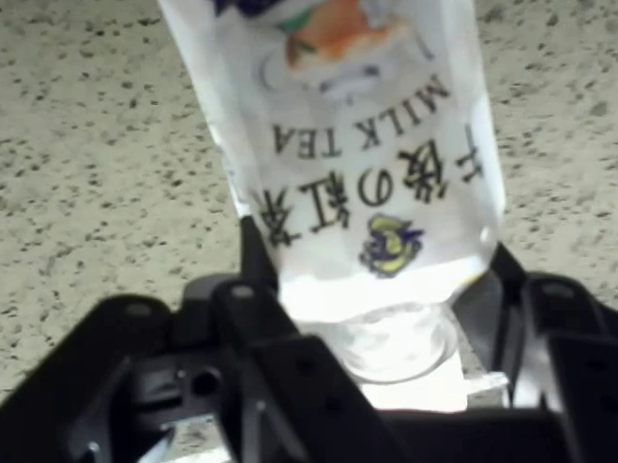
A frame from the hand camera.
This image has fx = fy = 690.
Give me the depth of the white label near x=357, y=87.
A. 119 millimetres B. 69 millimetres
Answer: A. 119 millimetres
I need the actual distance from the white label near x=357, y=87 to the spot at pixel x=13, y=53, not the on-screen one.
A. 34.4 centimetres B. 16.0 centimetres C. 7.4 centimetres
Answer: B. 16.0 centimetres
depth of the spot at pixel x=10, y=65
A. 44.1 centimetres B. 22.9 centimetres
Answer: B. 22.9 centimetres
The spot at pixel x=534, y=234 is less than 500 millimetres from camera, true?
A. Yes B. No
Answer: A. Yes
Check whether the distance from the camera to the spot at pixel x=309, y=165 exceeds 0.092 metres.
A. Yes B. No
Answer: A. Yes
